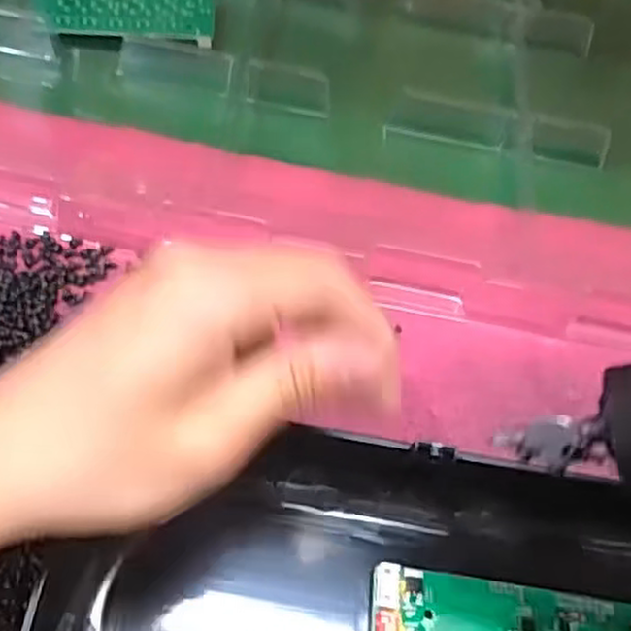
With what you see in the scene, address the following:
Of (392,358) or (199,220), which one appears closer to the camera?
(392,358)

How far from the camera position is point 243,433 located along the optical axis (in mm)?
197

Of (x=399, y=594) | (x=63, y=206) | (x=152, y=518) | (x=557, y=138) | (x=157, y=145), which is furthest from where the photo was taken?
(x=557, y=138)

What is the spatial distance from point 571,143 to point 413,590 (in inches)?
10.61

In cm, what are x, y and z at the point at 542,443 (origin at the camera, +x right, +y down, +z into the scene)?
(6.2, 3.5, 20.8)

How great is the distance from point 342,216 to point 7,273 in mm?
166

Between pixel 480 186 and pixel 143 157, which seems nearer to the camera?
pixel 143 157

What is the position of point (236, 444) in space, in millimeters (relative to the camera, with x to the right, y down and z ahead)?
(-22, 35, 197)

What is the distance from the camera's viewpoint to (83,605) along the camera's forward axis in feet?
0.822

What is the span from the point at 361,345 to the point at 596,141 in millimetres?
275

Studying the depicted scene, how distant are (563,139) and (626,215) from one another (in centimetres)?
6.7

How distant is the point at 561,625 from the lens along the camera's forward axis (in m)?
0.281

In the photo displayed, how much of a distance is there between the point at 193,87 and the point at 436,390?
0.217 meters

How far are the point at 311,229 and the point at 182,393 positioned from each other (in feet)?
0.659

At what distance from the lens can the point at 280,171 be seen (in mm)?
389

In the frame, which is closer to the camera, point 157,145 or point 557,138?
point 157,145

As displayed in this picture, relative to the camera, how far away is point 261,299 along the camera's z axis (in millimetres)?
191

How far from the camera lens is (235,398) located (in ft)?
0.636

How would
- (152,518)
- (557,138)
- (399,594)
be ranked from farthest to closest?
(557,138), (399,594), (152,518)

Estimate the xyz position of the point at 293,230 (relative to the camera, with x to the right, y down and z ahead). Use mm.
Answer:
(-12, -43, 371)

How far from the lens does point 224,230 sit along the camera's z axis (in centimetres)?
36.2

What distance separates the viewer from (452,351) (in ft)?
1.134

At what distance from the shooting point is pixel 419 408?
327 mm
